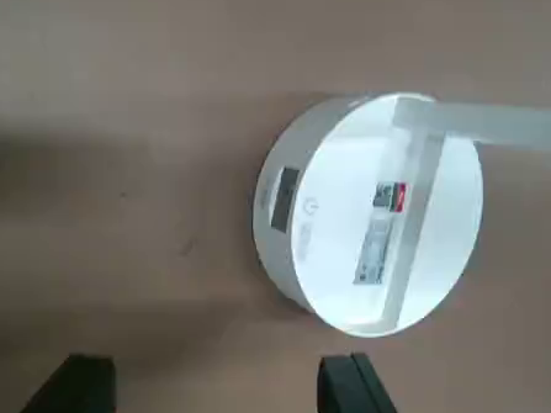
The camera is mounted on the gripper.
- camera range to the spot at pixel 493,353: 34.6cm.
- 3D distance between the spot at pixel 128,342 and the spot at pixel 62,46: 12.8cm.
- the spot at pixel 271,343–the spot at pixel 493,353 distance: 18.8cm.
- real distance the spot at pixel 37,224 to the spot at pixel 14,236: 1.0cm.
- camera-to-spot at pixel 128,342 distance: 21.2cm.
